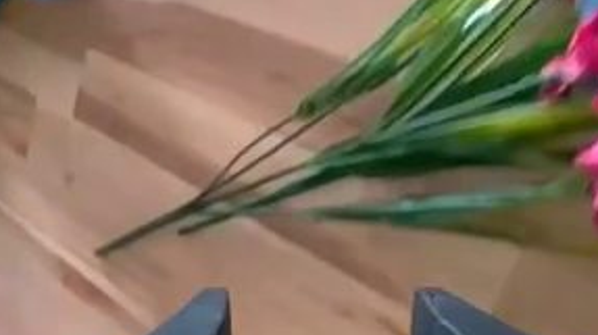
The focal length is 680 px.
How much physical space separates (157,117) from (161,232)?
6.3cm

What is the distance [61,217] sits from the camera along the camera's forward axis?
0.424m

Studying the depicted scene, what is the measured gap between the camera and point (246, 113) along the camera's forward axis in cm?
33.3

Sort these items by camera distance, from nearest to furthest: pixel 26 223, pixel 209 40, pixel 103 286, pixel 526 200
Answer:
pixel 526 200 < pixel 209 40 < pixel 103 286 < pixel 26 223

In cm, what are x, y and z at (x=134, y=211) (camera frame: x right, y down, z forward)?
(-9.4, 2.5, 38.3)

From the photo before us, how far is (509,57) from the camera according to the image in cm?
23.3

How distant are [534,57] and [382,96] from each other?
0.075 meters

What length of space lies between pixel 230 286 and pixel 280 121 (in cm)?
8.8

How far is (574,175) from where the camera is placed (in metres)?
0.231

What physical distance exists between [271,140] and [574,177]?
0.141 m

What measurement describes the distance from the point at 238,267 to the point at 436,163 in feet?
0.403

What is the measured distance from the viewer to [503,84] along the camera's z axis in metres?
0.232

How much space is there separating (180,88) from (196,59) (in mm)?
19

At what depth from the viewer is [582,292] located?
0.792 ft

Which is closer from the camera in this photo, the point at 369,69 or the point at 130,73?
the point at 369,69

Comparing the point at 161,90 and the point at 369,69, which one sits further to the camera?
the point at 161,90

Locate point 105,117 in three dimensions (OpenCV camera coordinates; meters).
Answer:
(-0.115, -0.029, 0.398)

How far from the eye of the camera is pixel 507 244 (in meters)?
0.257

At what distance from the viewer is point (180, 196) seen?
1.184 feet

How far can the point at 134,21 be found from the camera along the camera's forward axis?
0.382m

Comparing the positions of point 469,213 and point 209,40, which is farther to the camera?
point 209,40

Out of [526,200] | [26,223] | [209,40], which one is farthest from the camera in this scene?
[26,223]

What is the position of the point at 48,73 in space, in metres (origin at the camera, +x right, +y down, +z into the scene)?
(-0.161, -0.060, 0.432)
